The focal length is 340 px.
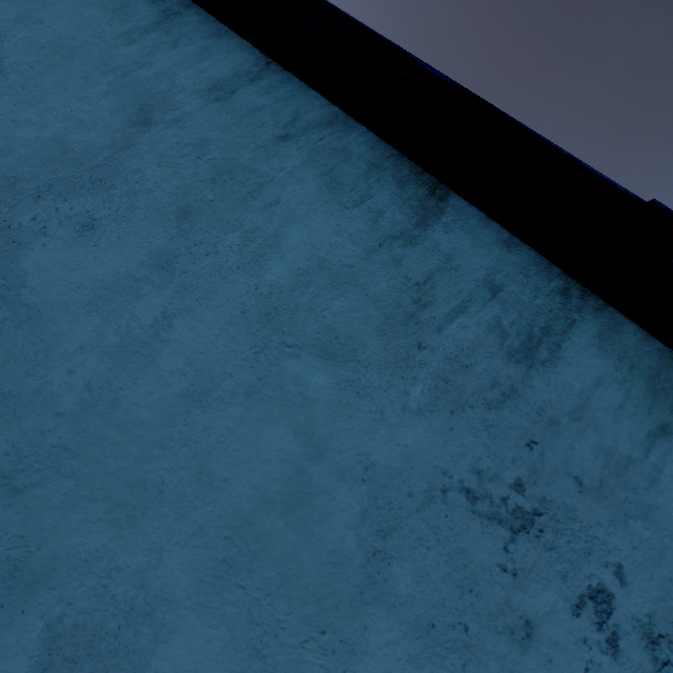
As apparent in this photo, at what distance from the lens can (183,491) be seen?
0.69 meters

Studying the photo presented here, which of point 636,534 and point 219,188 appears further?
point 219,188

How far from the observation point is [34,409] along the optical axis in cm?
73

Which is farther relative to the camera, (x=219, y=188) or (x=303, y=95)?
(x=303, y=95)

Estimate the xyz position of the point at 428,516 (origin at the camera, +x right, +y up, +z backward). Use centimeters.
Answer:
(19, -37, -68)

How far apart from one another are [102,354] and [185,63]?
1051mm

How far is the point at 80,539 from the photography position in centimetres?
65

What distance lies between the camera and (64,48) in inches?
45.8

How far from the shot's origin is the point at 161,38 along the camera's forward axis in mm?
1201

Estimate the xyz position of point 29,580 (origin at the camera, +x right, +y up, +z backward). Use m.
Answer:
(-0.57, -0.45, -0.62)

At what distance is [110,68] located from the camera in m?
1.13

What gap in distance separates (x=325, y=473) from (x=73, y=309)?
721mm

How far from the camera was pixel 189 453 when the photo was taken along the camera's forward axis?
0.71m

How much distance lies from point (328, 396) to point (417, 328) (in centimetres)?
28

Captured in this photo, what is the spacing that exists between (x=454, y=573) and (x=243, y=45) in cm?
169

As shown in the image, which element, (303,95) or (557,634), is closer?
(557,634)

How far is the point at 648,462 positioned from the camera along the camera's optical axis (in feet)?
2.41

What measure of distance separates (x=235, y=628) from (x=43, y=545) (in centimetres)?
40

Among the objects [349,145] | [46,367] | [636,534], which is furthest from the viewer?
[349,145]

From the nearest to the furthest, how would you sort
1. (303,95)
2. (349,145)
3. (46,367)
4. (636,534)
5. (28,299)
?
(636,534) → (46,367) → (28,299) → (349,145) → (303,95)

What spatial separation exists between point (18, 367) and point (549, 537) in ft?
3.94

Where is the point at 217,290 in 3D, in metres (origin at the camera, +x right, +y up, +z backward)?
(-0.30, 0.12, -0.85)

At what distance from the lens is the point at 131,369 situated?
77 centimetres
